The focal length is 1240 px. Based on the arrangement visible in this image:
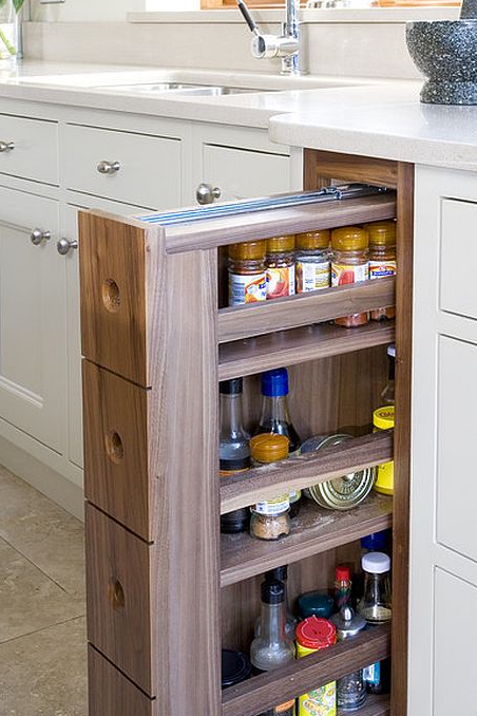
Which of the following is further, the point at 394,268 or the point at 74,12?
the point at 74,12

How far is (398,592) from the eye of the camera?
57.7 inches

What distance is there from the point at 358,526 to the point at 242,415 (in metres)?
0.18

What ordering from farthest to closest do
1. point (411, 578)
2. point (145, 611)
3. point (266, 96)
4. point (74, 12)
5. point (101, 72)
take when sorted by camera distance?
point (74, 12), point (101, 72), point (266, 96), point (411, 578), point (145, 611)

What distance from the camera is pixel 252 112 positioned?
1803 mm

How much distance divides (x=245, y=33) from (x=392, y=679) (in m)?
1.70

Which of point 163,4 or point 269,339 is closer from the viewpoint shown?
point 269,339

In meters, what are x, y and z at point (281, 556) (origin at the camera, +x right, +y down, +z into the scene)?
(0.05, 0.21, 1.35)

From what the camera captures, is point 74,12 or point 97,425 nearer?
point 97,425

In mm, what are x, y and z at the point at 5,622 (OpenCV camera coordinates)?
(-388, 440, 2101)

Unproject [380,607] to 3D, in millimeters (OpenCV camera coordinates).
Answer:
(173, 304, 1529)

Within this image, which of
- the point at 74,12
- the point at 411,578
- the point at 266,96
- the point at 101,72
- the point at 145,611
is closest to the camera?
the point at 145,611

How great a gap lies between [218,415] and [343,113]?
1.64 ft

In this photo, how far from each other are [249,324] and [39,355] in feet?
4.38

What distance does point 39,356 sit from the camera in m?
2.52

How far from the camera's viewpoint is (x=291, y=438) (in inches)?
59.5

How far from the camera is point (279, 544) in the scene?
4.46 ft

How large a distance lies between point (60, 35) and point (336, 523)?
7.86ft

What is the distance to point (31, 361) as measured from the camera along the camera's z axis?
2.56 meters

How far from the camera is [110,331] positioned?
1209 mm

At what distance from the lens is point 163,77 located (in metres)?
2.79

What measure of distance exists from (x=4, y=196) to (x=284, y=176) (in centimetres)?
98

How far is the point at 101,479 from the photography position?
1.26 meters
